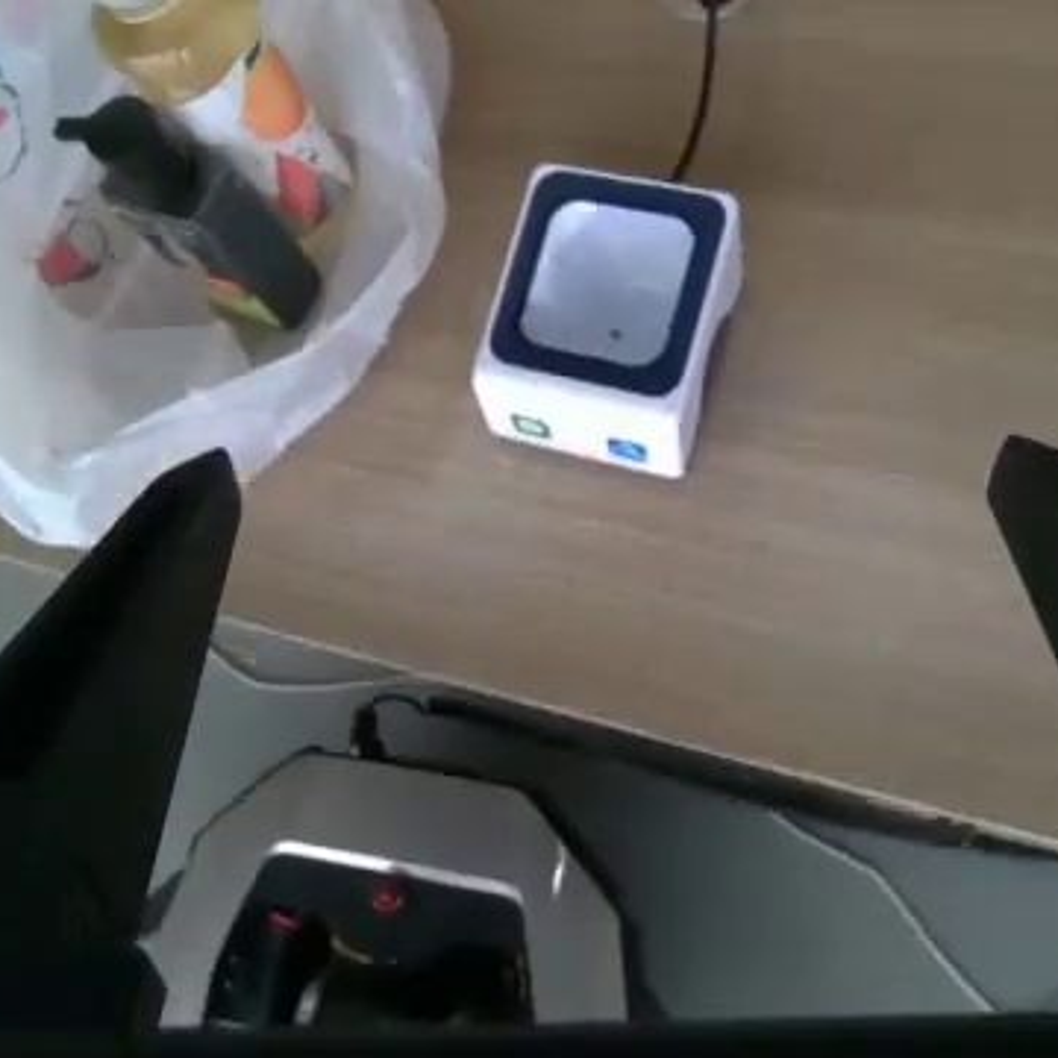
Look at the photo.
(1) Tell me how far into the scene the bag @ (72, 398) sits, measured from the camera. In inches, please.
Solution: About 18.0 inches.
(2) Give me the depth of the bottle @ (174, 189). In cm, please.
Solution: 39.3 centimetres from the camera.
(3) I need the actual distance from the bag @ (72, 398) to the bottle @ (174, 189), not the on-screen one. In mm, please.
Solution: About 124 millimetres.
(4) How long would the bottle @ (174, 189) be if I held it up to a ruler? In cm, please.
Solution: That's around 13.0 centimetres.
